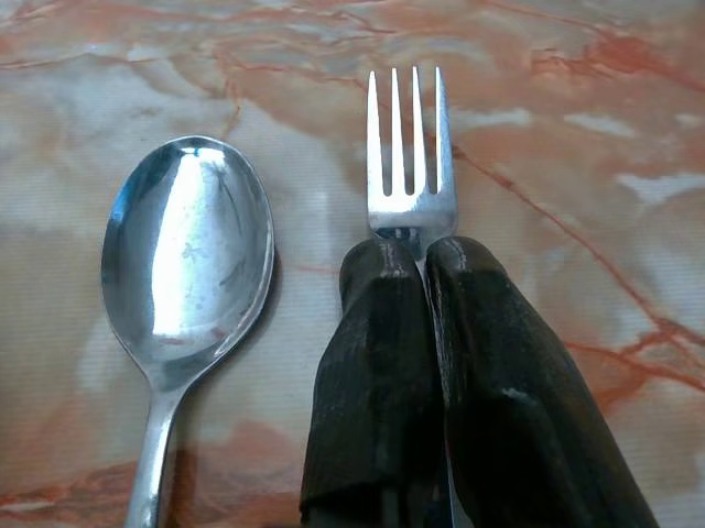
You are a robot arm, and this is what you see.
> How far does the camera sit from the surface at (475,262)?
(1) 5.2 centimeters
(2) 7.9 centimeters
(2) 7.9 centimeters
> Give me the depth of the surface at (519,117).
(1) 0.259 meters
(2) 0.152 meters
(2) 0.152 meters
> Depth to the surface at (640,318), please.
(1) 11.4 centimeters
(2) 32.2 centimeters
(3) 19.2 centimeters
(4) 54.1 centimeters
(1) 11.4 centimeters
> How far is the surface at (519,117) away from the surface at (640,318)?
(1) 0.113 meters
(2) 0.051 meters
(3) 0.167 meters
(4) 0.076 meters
(4) 0.076 meters
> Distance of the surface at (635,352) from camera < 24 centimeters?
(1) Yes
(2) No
(1) Yes
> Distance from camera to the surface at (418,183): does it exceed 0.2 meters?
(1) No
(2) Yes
(1) No
